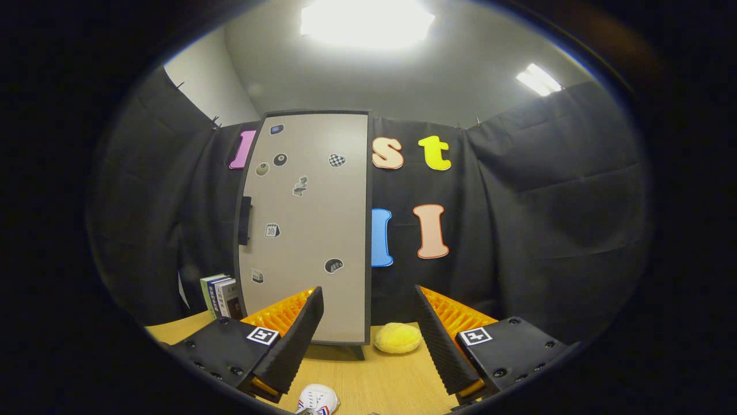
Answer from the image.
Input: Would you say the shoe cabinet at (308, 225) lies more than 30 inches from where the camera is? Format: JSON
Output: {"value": false}
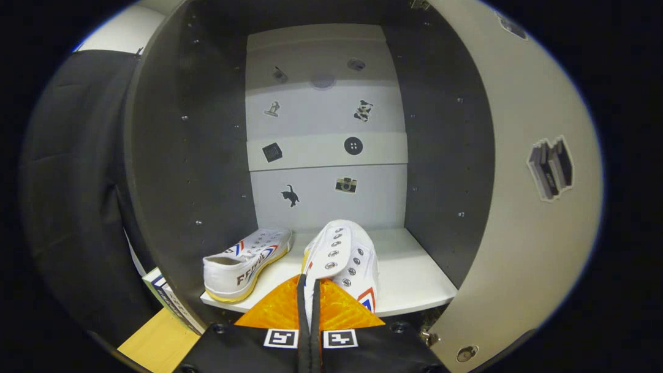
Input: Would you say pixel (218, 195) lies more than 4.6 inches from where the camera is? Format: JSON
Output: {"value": true}
